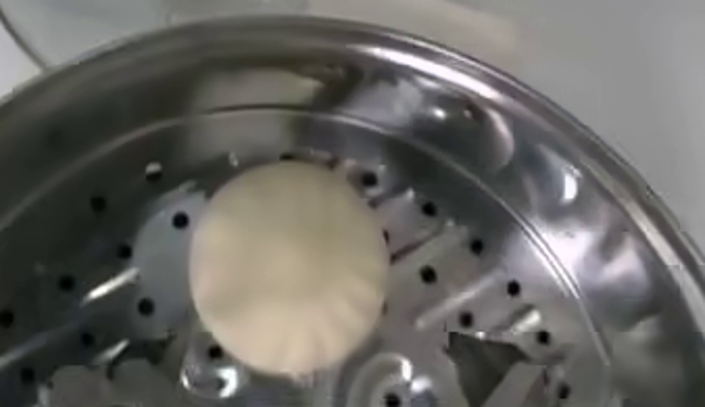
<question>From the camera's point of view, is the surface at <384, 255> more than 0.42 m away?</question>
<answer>No</answer>
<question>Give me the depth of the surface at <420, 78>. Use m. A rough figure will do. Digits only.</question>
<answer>0.24</answer>
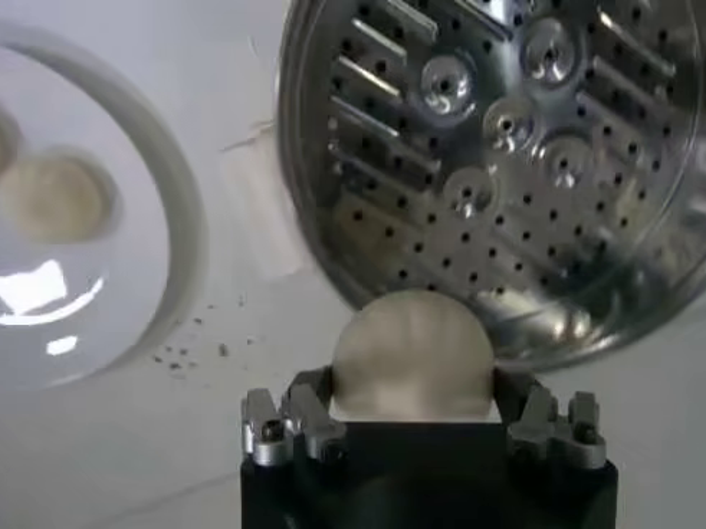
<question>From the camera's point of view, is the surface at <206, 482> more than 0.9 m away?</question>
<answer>No</answer>
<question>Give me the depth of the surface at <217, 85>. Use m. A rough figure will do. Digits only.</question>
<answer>0.43</answer>
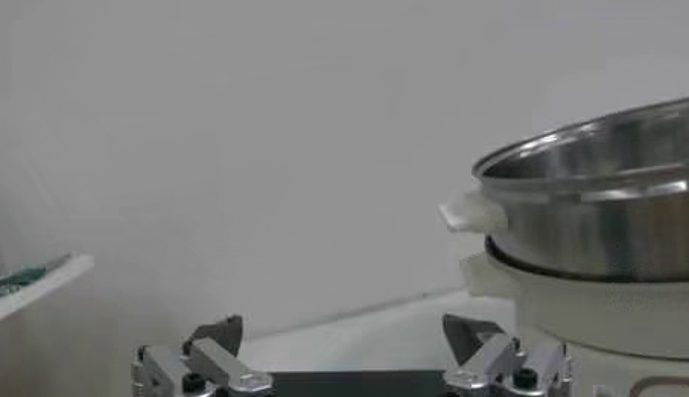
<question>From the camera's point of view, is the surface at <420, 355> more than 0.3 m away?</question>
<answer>Yes</answer>
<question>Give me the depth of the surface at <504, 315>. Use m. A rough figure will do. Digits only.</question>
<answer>0.65</answer>
